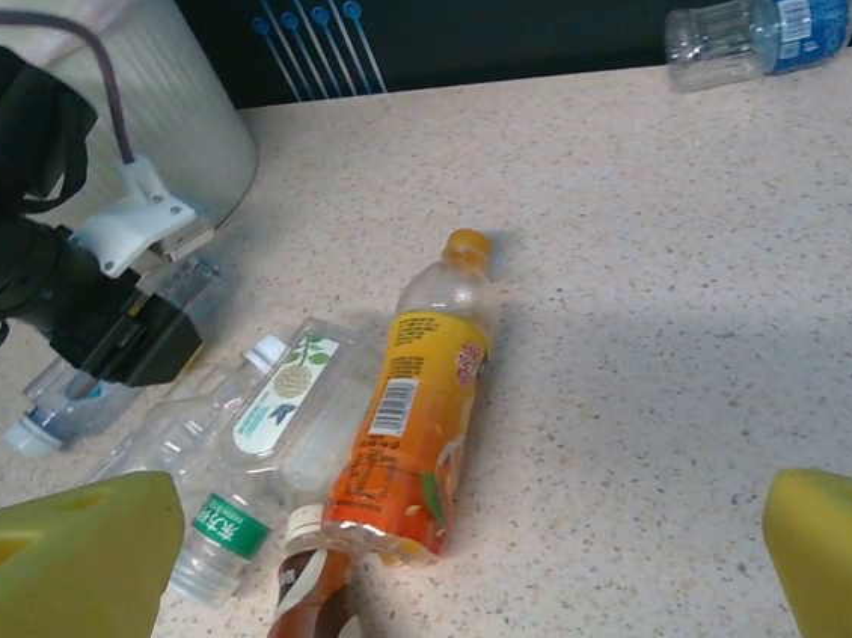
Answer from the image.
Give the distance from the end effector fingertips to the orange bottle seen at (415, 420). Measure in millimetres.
212
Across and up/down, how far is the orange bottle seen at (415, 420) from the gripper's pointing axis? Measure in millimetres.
left 26; down 123
